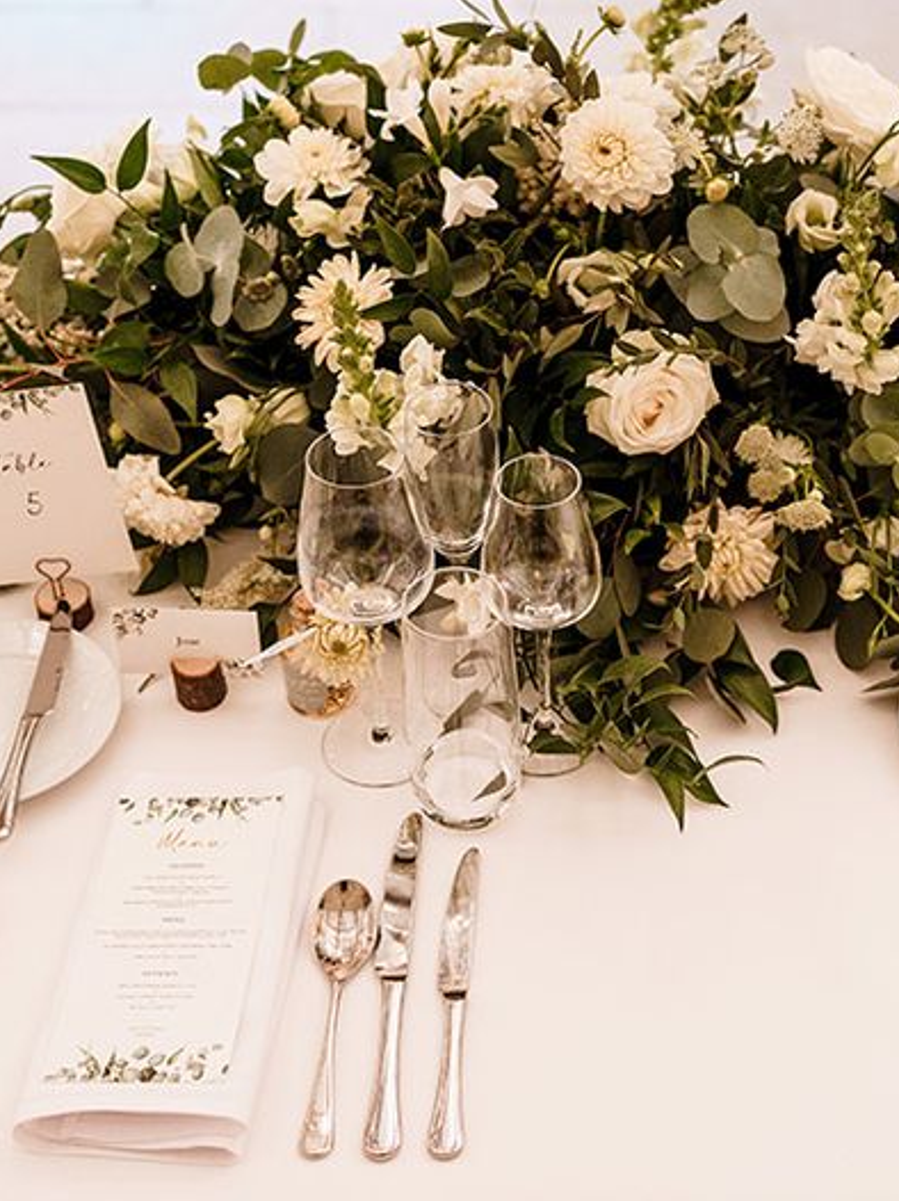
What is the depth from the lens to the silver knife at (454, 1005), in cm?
127.7
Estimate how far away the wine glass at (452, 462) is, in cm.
136.4
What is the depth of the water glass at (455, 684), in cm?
137.3
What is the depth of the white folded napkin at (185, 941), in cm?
124.4
